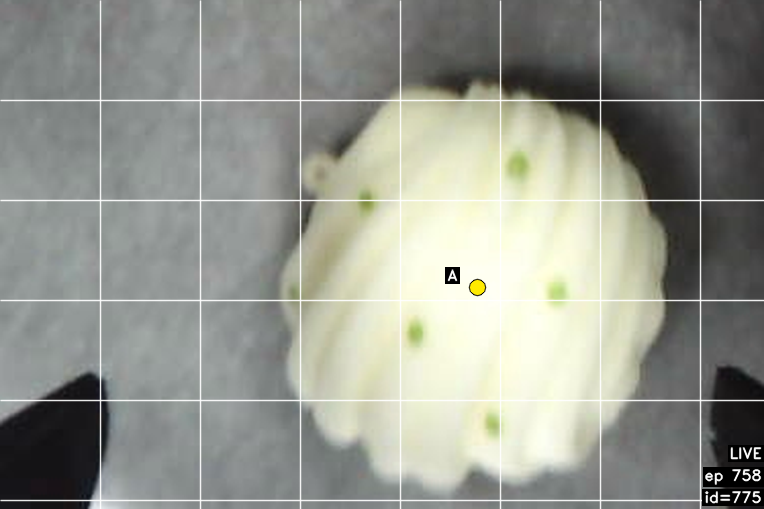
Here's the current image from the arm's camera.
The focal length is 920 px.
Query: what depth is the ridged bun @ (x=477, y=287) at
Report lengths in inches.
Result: 4.8 in
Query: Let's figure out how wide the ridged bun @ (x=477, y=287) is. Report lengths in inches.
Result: 2.2 in
